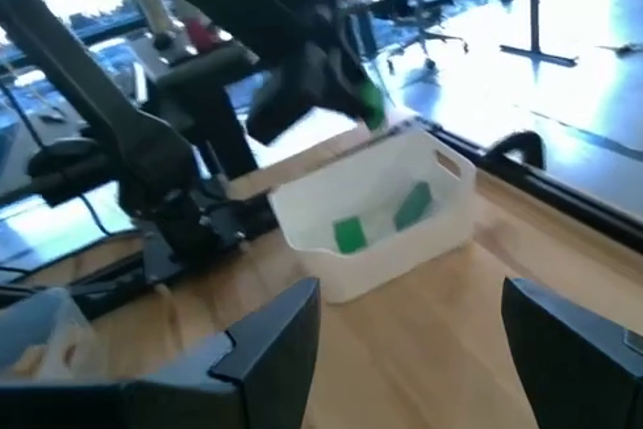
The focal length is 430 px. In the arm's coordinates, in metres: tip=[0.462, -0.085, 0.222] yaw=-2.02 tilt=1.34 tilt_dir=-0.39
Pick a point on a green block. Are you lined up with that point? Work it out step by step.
Green block: at (413, 208)
Where the gripper would land if lowered vertically: below the image
Gap right in the image: about -0.016 m
Gap up in the image: about 0.337 m
Image right, in the arm's axes = (cos(yaw), sin(yaw)) = (cos(-2.02), sin(-2.02)) = (-0.434, -0.901)
Image up, in the arm's axes = (-sin(yaw), cos(yaw)) = (0.901, -0.434)
Move = gap right * image right + gap up * image up = -0.016 * (-0.434, -0.901) + 0.337 * (0.901, -0.434) = (0.311, -0.132) m
Target = tip + move = (0.462, -0.085) + (0.311, -0.132) = (0.773, -0.217) m
Length of the move = sqrt(0.311^2 + (-0.132)^2) = 0.338 m
Lined up (within 0.02 m)? 0.338 >= 0.02, so no
